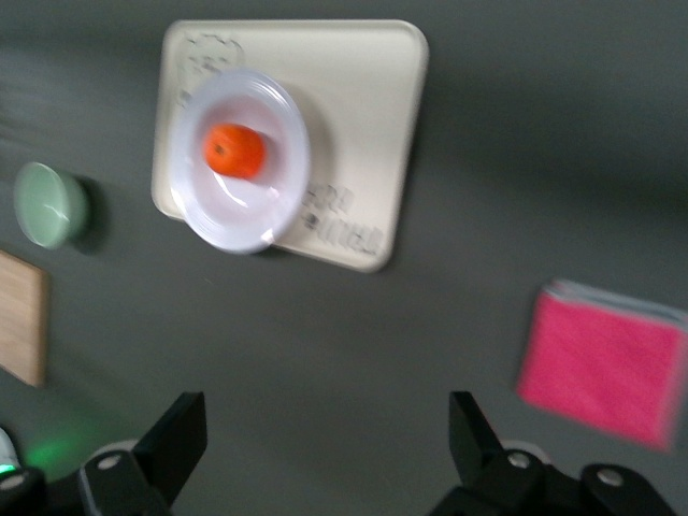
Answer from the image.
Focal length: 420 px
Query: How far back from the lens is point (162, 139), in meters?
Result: about 0.615 m
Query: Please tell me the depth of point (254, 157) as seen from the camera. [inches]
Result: about 19.6 in
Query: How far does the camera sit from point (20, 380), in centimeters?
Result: about 87.2 cm
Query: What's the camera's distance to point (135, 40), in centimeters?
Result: about 62.2 cm
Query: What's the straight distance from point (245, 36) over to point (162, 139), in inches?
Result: about 7.8 in
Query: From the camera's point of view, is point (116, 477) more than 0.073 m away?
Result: yes
